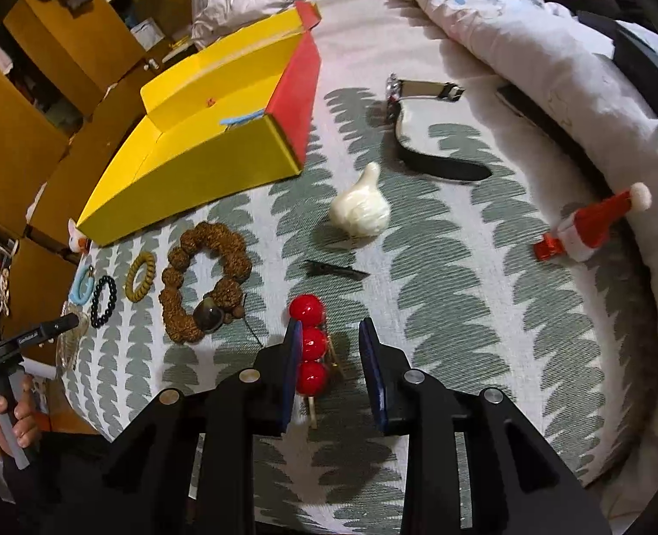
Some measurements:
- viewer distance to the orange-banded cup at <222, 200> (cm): not found
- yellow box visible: yes
